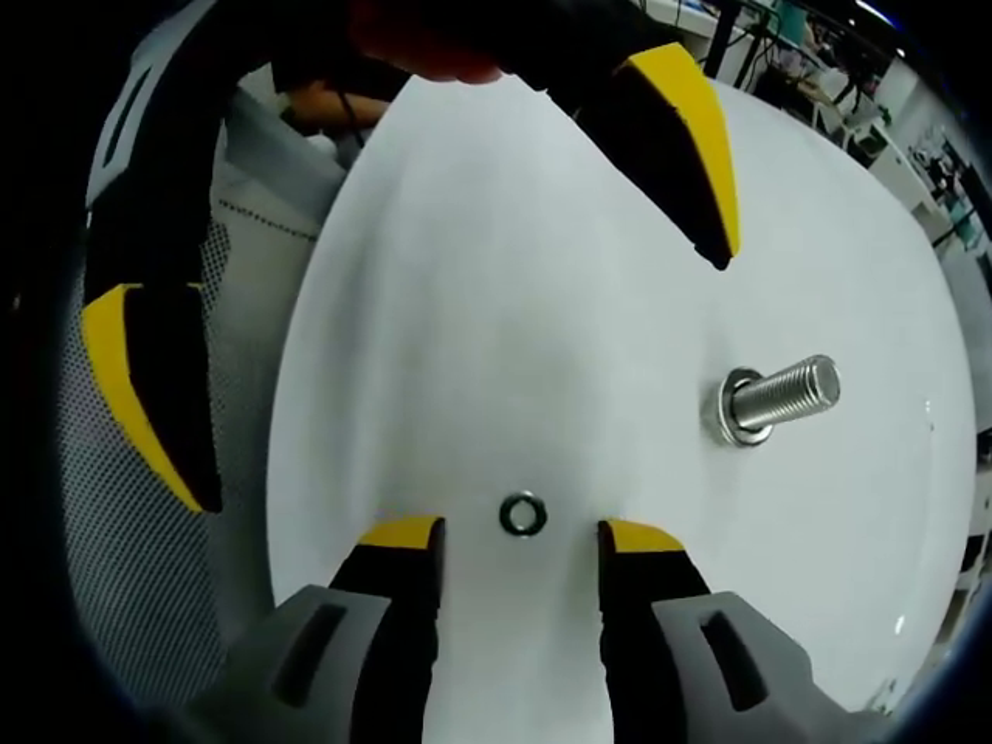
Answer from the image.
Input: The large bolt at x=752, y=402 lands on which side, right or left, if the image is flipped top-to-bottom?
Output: Right.
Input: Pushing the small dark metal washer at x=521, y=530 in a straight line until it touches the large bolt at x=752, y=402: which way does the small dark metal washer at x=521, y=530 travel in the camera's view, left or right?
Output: Right.
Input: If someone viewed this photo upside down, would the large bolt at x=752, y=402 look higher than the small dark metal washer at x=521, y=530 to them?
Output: No.
